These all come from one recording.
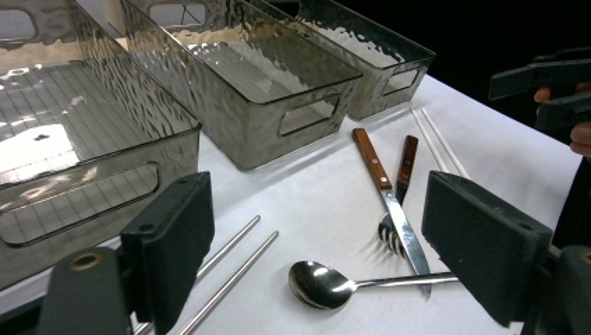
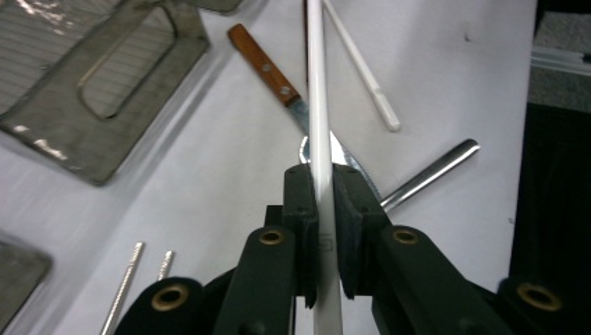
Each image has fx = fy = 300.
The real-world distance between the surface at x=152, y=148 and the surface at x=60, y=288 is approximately 0.099 metres.
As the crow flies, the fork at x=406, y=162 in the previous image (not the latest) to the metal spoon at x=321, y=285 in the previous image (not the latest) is 0.191 metres.
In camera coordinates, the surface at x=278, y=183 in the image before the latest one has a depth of 0.287 metres.
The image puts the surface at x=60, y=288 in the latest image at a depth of 0.175 metres.
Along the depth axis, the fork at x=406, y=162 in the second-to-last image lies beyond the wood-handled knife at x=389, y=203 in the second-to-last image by 0.048 metres.
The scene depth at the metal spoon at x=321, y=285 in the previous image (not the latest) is 0.206 metres.
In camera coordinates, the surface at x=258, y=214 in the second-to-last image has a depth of 0.256 metres.
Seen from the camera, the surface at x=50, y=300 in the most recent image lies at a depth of 0.172 metres.
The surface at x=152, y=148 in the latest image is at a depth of 0.215 metres.
